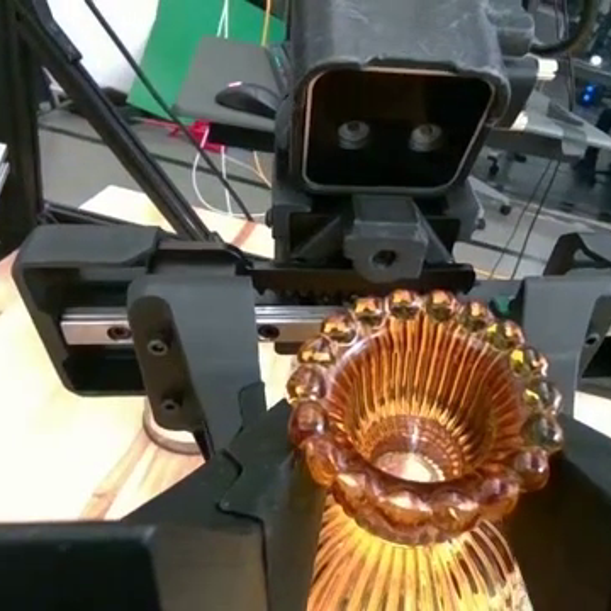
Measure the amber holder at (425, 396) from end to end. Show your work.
Actual size ~ 3.6 cm
Endpoints: (356, 303), (493, 519)
Size in pixels = sqrt((493 - 356)**2 + (519 - 303)**2) = 256 px
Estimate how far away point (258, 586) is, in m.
0.057
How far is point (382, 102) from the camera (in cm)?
12.8
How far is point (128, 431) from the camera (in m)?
0.406
